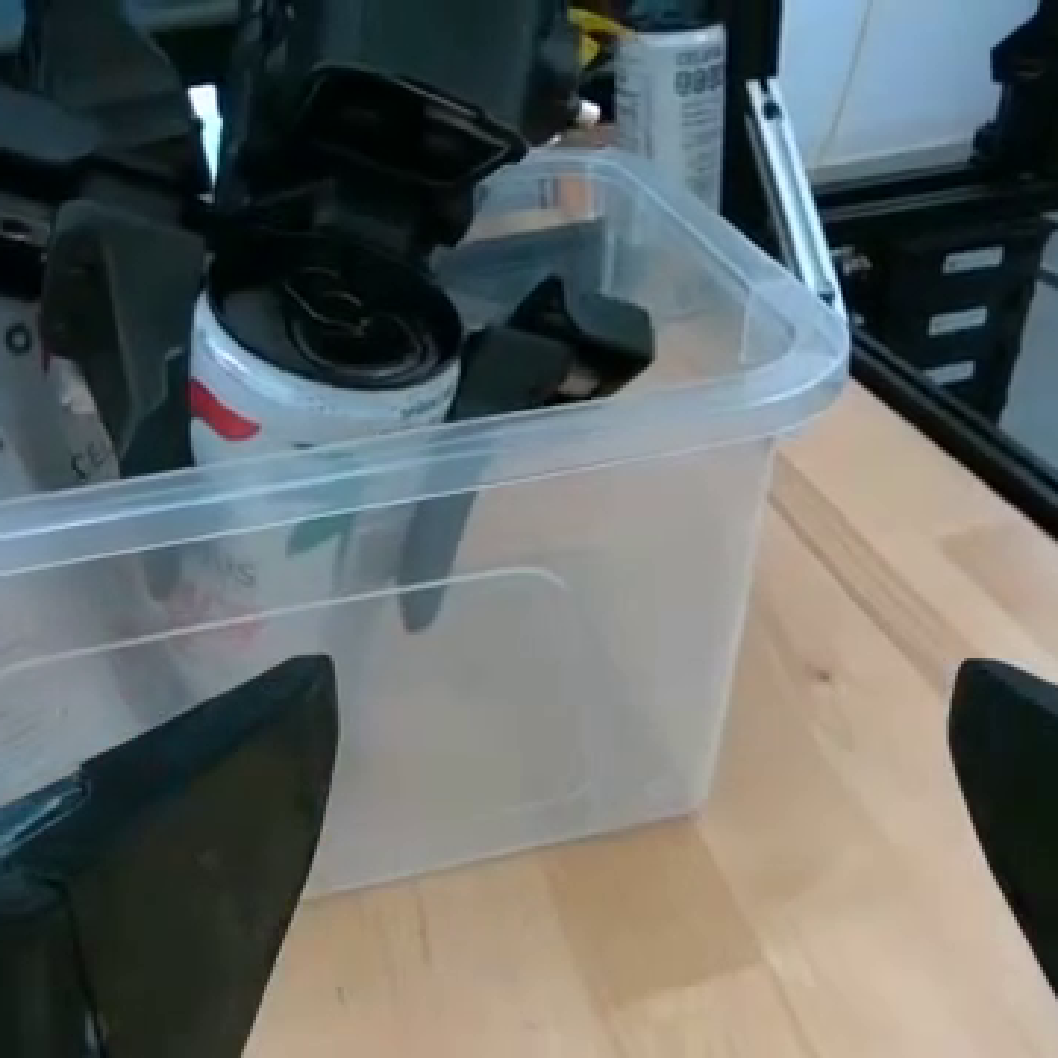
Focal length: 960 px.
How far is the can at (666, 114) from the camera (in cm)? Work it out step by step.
True size ~ 5.8 cm
Edges: (618, 114), (724, 114)
Size in the image = 724 - 618 = 106 px
Distance from the camera = focal length * true size / size in the image = 960 * 5.8 / 106 = 52.5 cm
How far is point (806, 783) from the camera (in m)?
0.28
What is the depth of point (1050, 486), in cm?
38.6
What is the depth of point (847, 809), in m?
0.28
